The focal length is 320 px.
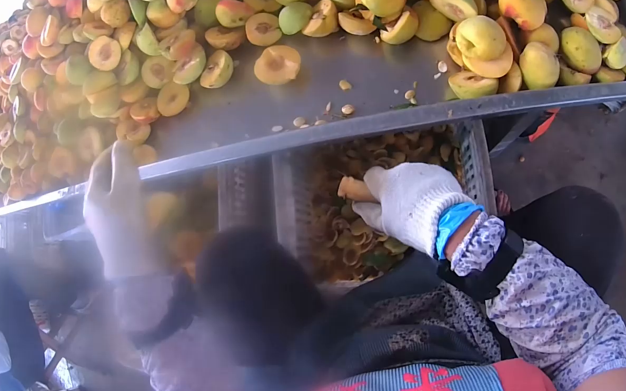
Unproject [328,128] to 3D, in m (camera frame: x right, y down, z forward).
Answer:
(0.017, -0.071, 0.343)

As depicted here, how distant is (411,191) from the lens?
0.988 ft

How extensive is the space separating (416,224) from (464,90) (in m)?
0.164

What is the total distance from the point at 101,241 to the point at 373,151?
516 mm

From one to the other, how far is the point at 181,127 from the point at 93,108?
0.538 feet

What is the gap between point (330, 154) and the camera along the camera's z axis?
64.2 cm

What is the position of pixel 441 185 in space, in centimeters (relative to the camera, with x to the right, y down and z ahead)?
(12.6, -0.9, 29.8)

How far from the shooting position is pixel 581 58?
0.261 meters

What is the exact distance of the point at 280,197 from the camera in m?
0.546

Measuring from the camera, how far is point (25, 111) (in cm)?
47.7

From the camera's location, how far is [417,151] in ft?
2.002

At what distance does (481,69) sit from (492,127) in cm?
35.9

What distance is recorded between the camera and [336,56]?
42.6 centimetres

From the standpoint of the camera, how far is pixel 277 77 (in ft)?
1.309

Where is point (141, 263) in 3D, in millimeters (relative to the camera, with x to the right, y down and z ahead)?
(-160, 65, 269)

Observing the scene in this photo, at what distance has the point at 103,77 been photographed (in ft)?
1.359
